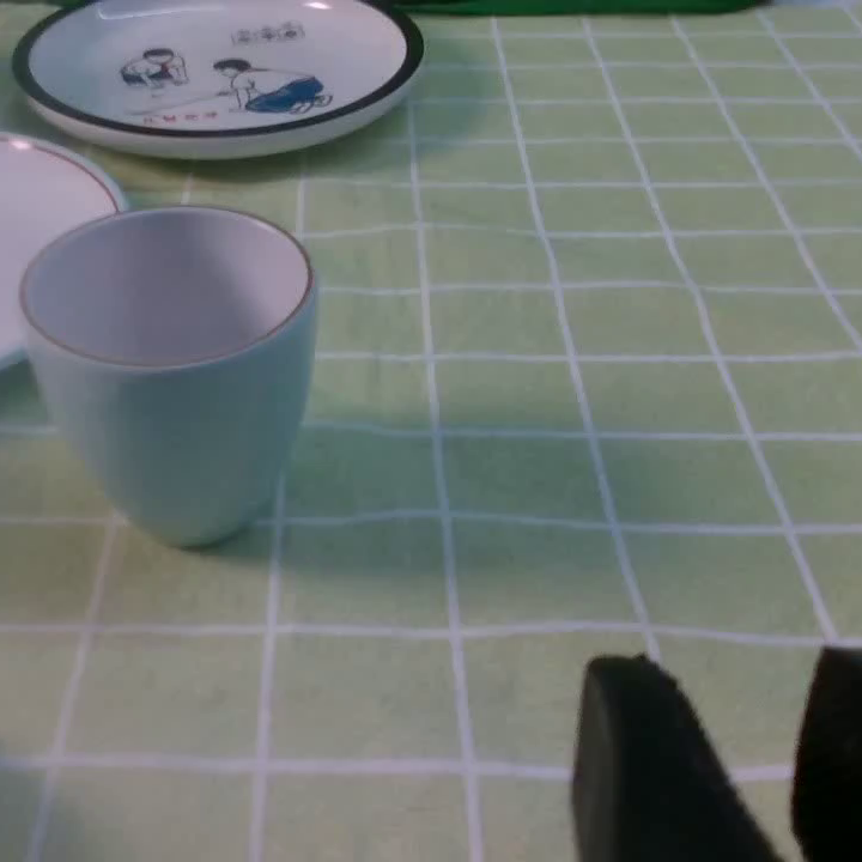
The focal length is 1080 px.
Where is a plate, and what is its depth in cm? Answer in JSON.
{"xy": [222, 79], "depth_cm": 52.7}
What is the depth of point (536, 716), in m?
0.27
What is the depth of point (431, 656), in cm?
27.8
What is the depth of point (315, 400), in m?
0.35
